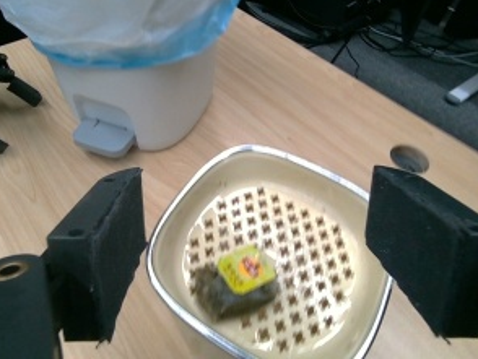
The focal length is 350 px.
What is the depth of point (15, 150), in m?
0.424
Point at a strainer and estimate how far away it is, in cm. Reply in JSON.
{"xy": [260, 198], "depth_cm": 27.4}
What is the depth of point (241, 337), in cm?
20.8
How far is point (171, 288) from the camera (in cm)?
21.6
